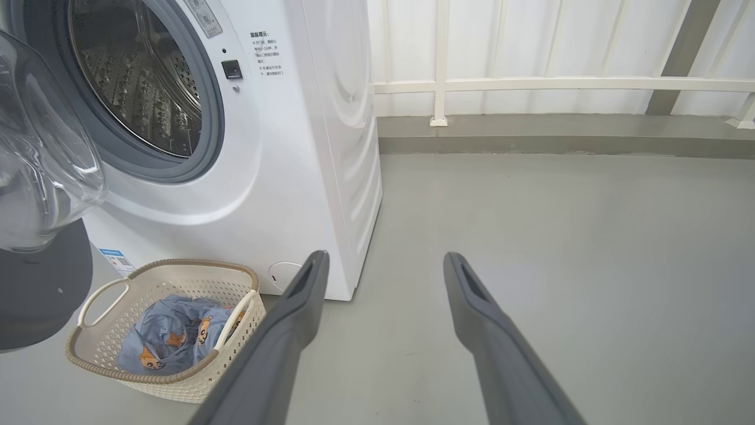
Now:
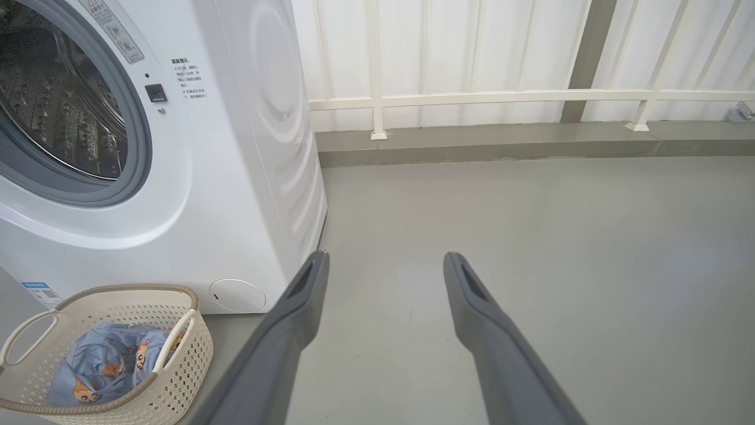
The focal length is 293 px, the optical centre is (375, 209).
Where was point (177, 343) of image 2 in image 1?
[237, 322]
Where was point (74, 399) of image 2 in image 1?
[140, 365]
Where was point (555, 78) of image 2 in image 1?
[646, 63]
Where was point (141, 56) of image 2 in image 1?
[220, 30]
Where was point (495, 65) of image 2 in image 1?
[576, 47]
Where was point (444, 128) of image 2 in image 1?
[510, 116]
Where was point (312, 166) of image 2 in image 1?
[373, 152]
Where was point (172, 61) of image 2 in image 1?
[251, 35]
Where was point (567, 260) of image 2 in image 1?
[653, 274]
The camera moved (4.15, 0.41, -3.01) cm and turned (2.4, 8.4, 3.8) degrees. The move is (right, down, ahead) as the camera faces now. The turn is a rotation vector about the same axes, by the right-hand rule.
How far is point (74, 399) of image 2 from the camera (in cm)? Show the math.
Match in image 1: (140, 365)
Lens distortion: too large to triangulate
Depth ≈ 40.9 cm
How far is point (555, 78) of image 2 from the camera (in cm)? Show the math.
Match in image 1: (646, 63)
Lens distortion: too large to triangulate
Depth ≈ 112.4 cm
